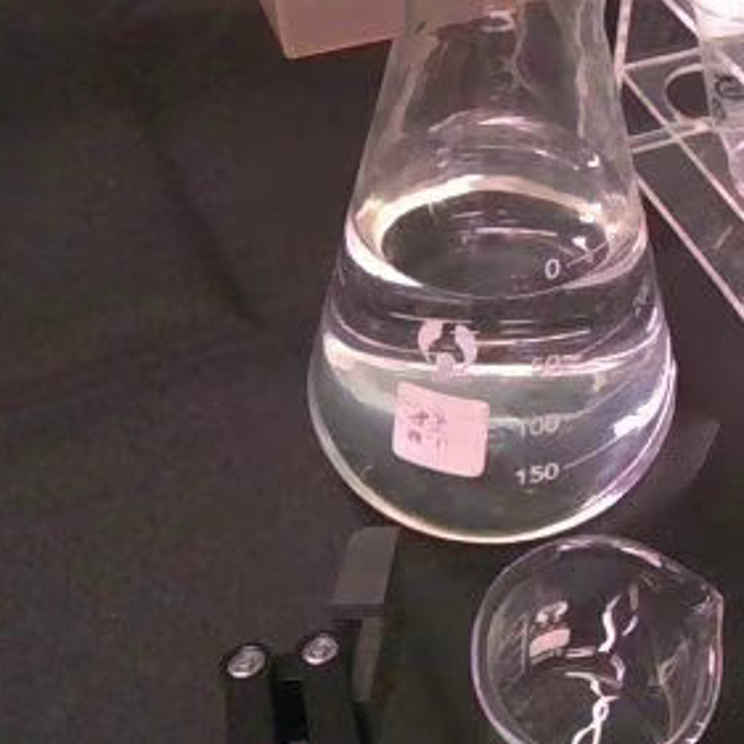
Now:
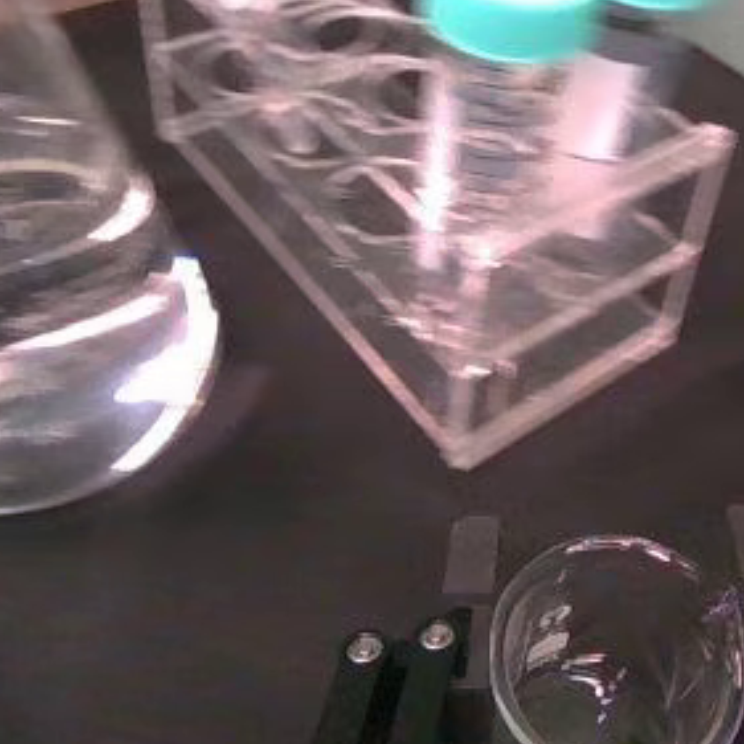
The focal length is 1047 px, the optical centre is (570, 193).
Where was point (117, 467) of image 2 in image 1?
[583, 511]
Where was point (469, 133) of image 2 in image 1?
out of view
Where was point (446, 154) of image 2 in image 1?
out of view
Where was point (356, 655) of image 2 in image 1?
on the gripper
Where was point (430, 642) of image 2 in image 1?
on the gripper
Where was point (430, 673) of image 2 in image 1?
on the gripper
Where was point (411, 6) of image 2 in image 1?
out of view
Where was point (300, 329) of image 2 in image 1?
out of view
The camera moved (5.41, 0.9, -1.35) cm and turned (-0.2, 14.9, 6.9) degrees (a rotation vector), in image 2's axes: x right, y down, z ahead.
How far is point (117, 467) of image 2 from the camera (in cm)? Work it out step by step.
Match in image 1: (583, 511)
Lens distortion: small
With the camera's turn undone = (583, 511) rotated by (0.2, -14.9, -6.9) degrees = (346, 528)
Shift in x = 346 - 117 = 229 px
Pixels from centre = 346 - 570 = -224 px
Depth = (focal length × move right - pixels from centre × move ahead) / shift = (1047 × 5.41 - (-224) × (-1.35)) / 229 = (5664.27 - 302.4) / 229 = 5361.87 / 229 = 23.4 cm
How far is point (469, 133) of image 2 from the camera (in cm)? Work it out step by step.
Match in image 1: out of view, so can't triangulate
Depth by eye ≈ 21.0 cm
